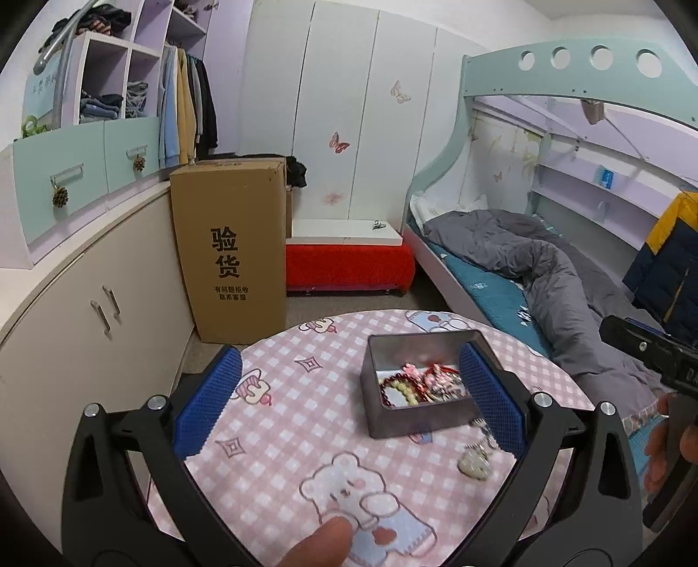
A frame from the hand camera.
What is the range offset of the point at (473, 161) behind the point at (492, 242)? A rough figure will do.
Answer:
0.4 metres.
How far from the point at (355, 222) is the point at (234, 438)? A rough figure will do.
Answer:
1.6 metres.
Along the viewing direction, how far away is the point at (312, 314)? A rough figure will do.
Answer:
1.5 metres.
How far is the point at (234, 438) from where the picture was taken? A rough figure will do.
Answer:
0.2 metres.
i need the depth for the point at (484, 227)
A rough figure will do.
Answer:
1.4 metres.
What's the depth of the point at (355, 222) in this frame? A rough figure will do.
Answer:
1.7 metres.
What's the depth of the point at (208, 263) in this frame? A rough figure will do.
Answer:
1.0 metres.
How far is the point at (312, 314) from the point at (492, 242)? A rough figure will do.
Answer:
1.0 metres.
